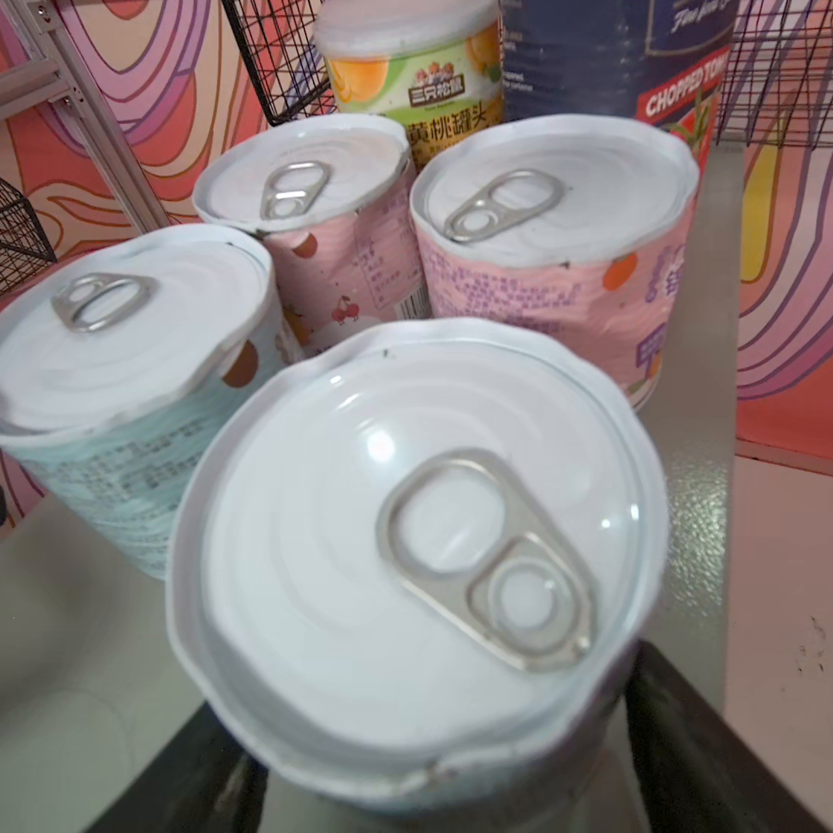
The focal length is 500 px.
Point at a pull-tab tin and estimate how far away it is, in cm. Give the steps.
Pixel: (538, 636)
Endpoints: (414, 471), (567, 666)
Apparent size = √((567 - 414)² + (666 - 471)²) = 248 px
True size ≈ 3.3 cm
Depth = focal length × true size / apparent size = 500 × 3.3 / 248 = 6.7 cm
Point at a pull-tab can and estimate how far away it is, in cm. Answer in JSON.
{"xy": [404, 626], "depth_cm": 6.5}
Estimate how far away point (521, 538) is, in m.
0.070
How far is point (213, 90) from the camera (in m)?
0.558
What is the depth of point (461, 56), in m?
0.184
